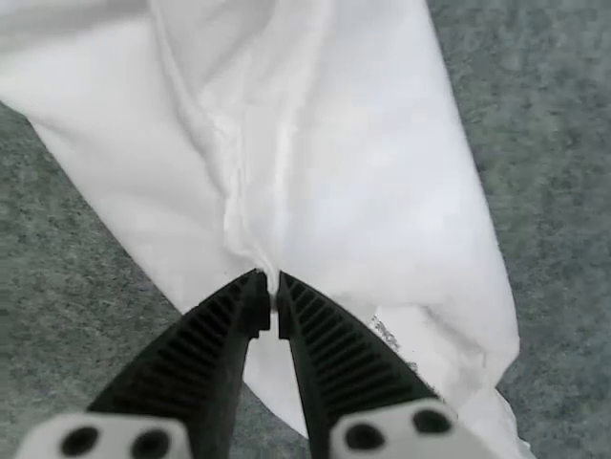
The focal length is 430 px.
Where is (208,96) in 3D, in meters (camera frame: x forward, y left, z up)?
(0.141, 0.030, 0.041)

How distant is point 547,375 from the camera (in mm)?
198

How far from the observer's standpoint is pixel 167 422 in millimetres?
76

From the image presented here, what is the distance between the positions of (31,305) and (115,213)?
0.06 meters

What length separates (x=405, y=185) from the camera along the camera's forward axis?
152 millimetres

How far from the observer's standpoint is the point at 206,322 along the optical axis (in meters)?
0.11

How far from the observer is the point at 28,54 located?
0.13 m

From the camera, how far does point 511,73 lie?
0.15m

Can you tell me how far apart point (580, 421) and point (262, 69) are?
219 mm

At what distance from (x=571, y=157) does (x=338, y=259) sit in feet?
0.30

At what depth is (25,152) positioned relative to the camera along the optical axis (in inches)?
6.06

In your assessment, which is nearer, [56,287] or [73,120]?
[73,120]

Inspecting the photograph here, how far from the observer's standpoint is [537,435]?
8.33 inches

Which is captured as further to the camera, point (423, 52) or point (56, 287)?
point (56, 287)

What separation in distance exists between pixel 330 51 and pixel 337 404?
10.4 cm

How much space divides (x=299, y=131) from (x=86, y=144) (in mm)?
69

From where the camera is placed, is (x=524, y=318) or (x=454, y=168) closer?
(x=454, y=168)

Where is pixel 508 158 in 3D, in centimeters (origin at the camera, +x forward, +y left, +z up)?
(15.8, -7.6, 2.4)

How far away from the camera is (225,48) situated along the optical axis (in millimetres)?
136

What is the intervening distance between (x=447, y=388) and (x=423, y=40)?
12.8cm

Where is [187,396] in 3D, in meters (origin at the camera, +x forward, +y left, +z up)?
(0.084, 0.022, -0.033)
